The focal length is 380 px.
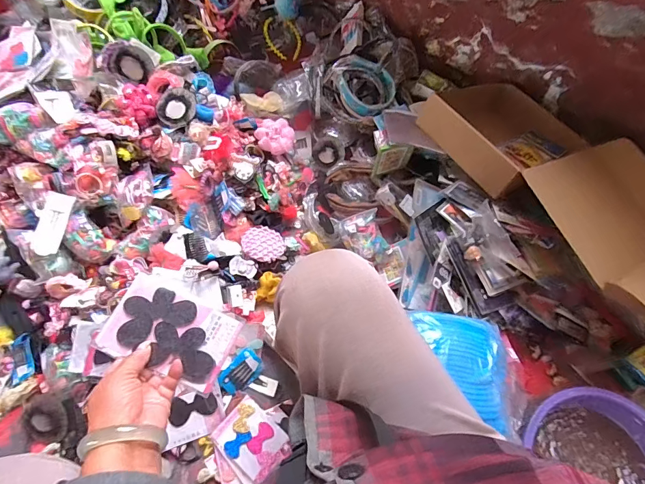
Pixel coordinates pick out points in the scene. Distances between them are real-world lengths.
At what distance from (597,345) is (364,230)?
0.592 m

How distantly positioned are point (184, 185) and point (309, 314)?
1.974ft

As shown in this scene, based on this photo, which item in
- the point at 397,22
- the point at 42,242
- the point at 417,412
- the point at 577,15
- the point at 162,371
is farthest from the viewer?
the point at 397,22

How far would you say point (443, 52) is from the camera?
3.728 ft

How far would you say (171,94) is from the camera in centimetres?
90.5

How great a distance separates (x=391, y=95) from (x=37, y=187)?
0.844m

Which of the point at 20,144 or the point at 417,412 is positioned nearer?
the point at 417,412

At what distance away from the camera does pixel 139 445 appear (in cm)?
34.9

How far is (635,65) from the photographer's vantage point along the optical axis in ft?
2.930

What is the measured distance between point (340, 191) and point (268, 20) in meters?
0.576

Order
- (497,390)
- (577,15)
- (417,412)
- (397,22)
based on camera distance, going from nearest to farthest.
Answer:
(417,412), (497,390), (577,15), (397,22)

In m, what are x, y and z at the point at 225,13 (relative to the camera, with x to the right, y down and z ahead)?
(-0.270, -0.636, 1.057)

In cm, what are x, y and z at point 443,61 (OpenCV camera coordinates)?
(36.2, -54.0, 115.6)

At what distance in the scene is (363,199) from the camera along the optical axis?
3.146ft

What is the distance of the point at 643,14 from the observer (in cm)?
82.8

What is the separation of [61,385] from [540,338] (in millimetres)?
993

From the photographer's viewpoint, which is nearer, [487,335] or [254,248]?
[487,335]

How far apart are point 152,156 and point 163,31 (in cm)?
34.0

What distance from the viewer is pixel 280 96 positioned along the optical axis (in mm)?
1078

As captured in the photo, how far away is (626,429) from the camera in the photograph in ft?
2.423

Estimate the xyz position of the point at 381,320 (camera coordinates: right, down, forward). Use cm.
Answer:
(5.8, 7.9, 38.2)

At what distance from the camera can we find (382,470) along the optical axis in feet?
0.777

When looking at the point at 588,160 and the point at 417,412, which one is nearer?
the point at 417,412
